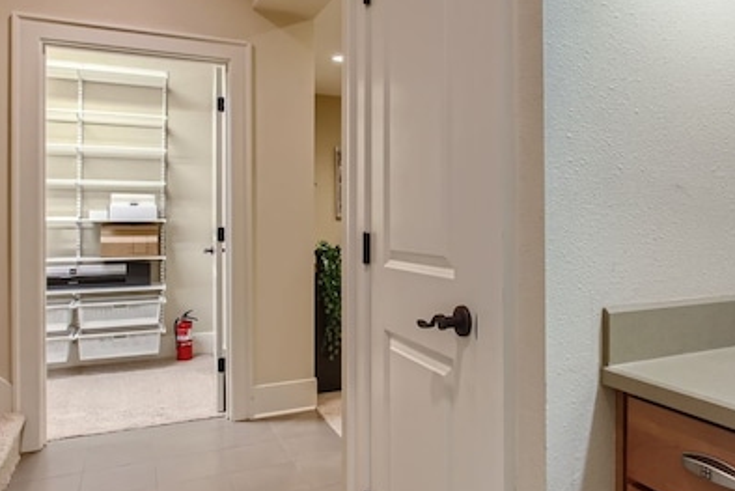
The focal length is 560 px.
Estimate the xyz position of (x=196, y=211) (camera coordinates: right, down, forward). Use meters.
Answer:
(-1.48, -0.31, 5.10)

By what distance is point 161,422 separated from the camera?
3.37 meters

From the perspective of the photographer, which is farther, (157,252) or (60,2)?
(157,252)

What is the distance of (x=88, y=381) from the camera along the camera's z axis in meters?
4.30

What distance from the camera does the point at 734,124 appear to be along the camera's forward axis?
3.58ft

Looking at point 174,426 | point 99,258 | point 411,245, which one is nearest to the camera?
point 411,245

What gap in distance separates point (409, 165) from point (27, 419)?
263cm

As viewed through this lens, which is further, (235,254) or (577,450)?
(235,254)

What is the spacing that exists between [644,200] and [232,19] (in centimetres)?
289

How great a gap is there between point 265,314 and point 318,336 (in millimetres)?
506

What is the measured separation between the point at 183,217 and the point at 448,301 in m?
4.31

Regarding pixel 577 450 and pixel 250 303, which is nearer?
pixel 577 450

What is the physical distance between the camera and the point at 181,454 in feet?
9.49

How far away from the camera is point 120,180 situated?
484 cm

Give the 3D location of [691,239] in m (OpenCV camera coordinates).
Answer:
(0.63, -0.01, 1.04)

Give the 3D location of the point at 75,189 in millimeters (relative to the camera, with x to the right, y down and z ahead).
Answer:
(-2316, -459, 4710)

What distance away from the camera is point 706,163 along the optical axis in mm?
1054

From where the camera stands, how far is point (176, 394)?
3.92m

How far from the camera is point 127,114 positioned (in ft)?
15.9

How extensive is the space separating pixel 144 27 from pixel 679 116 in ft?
9.48

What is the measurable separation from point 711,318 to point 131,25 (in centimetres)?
308

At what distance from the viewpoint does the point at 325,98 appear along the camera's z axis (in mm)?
6394

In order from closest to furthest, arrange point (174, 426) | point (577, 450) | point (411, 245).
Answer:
point (577, 450) → point (411, 245) → point (174, 426)
